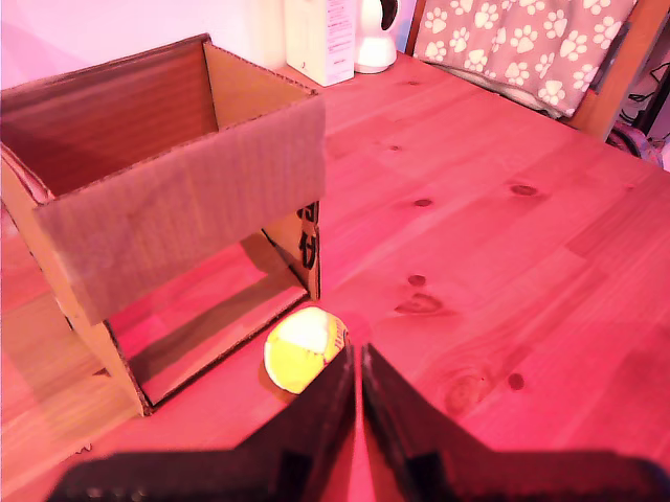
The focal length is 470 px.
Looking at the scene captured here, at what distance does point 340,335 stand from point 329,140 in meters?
0.304

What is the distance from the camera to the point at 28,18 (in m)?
0.450

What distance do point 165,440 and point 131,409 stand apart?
0.111ft

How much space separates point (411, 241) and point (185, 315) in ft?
0.667

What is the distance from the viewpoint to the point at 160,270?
24.2cm

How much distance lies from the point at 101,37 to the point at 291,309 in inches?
14.65

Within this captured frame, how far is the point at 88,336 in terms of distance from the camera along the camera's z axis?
11.95 inches

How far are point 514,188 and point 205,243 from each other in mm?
350

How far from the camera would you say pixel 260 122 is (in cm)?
23.5

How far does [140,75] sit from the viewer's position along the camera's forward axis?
0.943 feet

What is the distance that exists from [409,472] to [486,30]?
68.4cm

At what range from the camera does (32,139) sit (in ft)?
0.875

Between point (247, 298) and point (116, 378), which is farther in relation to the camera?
point (247, 298)

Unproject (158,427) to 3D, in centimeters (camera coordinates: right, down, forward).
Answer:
(-11.3, 10.9, 29.9)

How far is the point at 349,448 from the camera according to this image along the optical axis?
0.349 ft

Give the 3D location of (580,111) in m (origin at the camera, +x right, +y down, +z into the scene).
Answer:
(0.306, -0.182, 0.601)

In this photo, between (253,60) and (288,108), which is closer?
(288,108)

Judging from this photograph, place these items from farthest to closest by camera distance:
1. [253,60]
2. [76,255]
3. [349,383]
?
[253,60] → [76,255] → [349,383]

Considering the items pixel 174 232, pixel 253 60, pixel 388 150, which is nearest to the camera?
pixel 174 232

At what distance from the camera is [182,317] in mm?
351

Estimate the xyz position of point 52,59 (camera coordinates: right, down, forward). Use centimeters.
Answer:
(-29.2, -20.1, 48.5)

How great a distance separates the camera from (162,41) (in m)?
0.545

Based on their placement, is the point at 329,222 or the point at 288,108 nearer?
the point at 288,108
